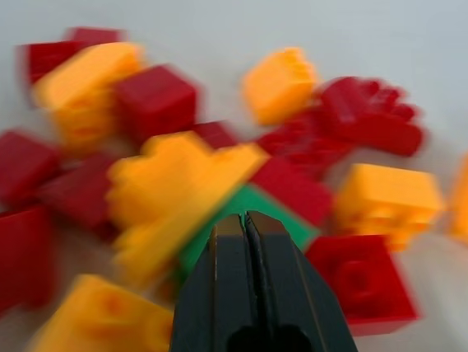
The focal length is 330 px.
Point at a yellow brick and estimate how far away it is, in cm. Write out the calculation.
Location: (278, 86)
Opposite edges: (248, 105), (312, 65)
Apparent size = √((312 - 248)² + (105 - 65)²) = 75 px
True size ≈ 3.8 cm
Depth = focal length · true size / apparent size = 330 · 3.8 / 75 = 16.7 cm
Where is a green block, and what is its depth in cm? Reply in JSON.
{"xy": [249, 198], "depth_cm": 11.5}
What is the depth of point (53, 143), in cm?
15.1
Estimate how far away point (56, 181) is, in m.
0.13
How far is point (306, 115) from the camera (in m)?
0.16
